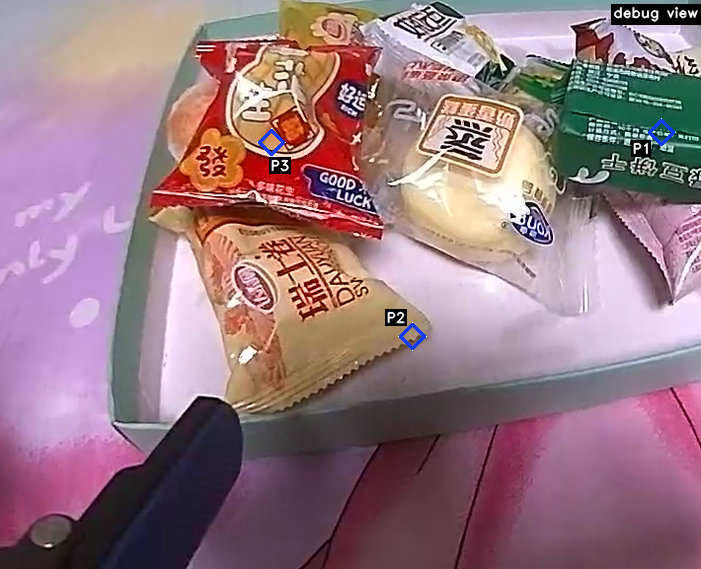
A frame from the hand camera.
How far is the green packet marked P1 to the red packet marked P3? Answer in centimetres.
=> 12.5
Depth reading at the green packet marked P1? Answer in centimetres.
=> 17.1
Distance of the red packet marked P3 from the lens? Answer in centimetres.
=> 18.7
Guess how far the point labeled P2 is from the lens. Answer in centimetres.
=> 19.0
